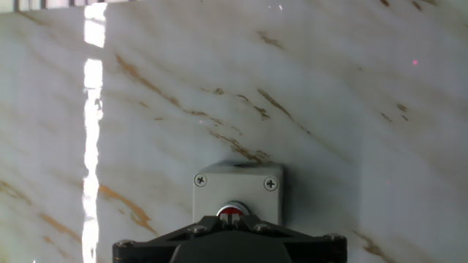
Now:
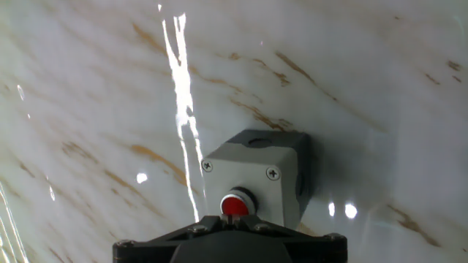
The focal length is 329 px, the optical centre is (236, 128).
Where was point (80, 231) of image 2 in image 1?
out of view
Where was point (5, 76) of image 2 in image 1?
out of view
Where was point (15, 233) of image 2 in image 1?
out of view
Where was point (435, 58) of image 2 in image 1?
[389, 101]
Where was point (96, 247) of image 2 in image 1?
out of view
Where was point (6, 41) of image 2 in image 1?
out of view
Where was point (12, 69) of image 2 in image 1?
out of view
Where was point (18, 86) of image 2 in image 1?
out of view
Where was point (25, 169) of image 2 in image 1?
out of view
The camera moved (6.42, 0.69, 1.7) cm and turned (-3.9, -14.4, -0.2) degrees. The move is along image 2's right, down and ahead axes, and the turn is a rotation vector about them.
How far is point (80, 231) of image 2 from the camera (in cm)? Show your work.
In image 1: out of view, so can't triangulate
Estimated depth ≈ 47.2 cm
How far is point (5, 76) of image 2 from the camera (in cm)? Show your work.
In image 1: out of view, so can't triangulate
Estimated depth ≈ 45.9 cm
